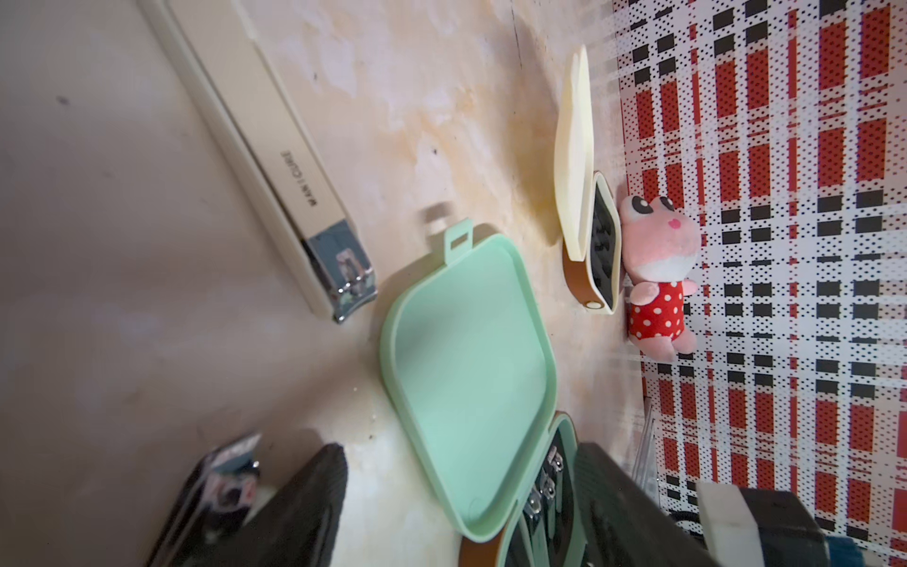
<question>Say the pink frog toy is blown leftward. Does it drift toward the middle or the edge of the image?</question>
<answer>the middle</answer>
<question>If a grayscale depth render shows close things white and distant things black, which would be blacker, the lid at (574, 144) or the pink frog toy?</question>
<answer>the pink frog toy</answer>
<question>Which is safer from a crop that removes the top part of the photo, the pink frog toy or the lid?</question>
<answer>the pink frog toy</answer>
